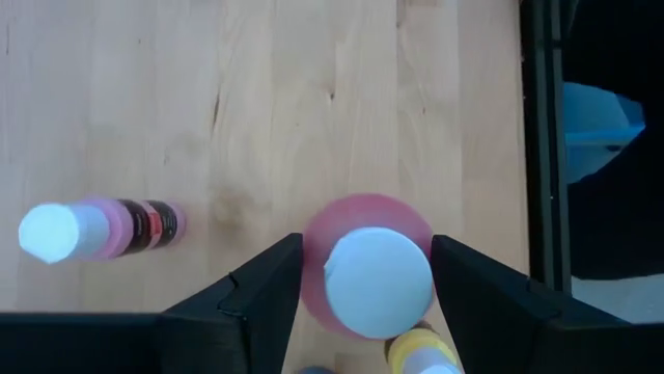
Need the closer of the spot at column 311, row 284 and the spot at column 476, row 158 to the camera. Answer in JSON. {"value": "spot at column 311, row 284"}
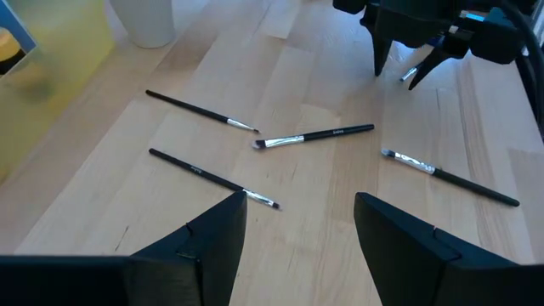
Need the closer of the spot at column 297, row 59 and the spot at column 266, row 170 to the camera. Answer in JSON. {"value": "spot at column 266, row 170"}
